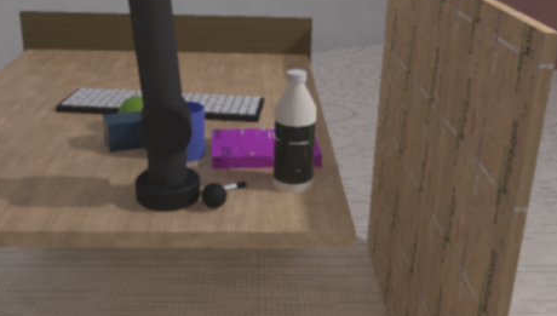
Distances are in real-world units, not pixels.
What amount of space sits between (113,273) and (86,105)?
30.48 inches

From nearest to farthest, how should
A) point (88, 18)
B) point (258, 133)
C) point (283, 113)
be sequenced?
1. point (283, 113)
2. point (258, 133)
3. point (88, 18)

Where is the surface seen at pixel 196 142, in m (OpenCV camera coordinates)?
(-0.147, -0.029, 1.146)

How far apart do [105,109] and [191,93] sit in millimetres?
199

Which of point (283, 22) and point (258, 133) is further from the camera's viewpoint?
point (283, 22)

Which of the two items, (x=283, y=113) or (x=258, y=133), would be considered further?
(x=258, y=133)

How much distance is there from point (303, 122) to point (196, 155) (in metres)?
0.246

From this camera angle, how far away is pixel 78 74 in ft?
5.329

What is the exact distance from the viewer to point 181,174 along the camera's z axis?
993 millimetres

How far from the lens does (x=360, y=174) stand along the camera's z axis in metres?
2.659

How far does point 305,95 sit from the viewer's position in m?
1.005

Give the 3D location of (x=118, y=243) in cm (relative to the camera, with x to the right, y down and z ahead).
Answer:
(-23.3, 12.4, 94.2)

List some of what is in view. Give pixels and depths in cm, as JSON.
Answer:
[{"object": "bottle", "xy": [294, 136], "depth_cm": 101.2}, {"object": "ball", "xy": [213, 195], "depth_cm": 97.5}]

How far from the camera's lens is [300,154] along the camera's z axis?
3.367 ft

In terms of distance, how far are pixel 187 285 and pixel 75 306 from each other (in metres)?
0.316

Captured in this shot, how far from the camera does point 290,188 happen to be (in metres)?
1.050

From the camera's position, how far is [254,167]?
1.136 meters

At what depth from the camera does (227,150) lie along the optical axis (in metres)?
1.147
